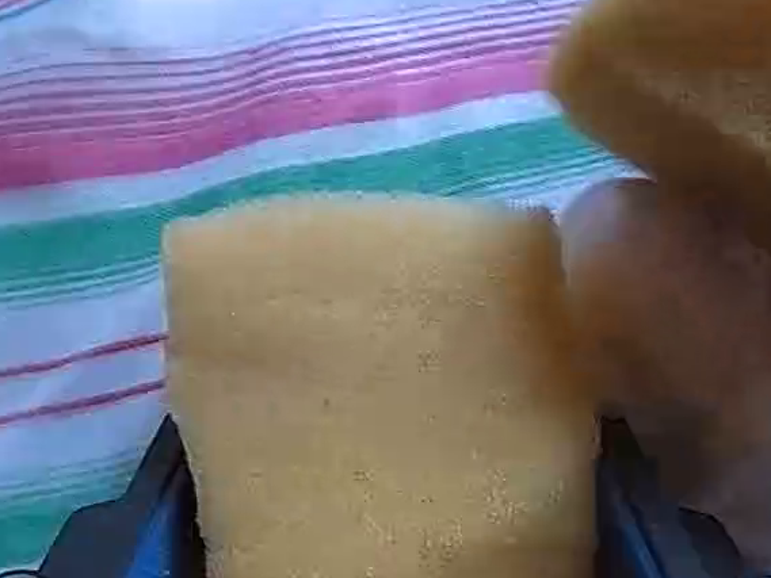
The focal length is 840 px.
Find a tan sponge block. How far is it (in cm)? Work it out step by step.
Pixel: (370, 364)
Edge pixels: (189, 456), (595, 435)
Size in the image = √((595 - 189)² + (456 - 435)²) = 407 px
Real size ≈ 5.2 cm
Depth = focal length × real size / size in the image = 840 × 5.2 / 407 = 10.7 cm
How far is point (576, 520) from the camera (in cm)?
10.0
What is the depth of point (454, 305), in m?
0.107
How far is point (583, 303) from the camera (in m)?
0.111
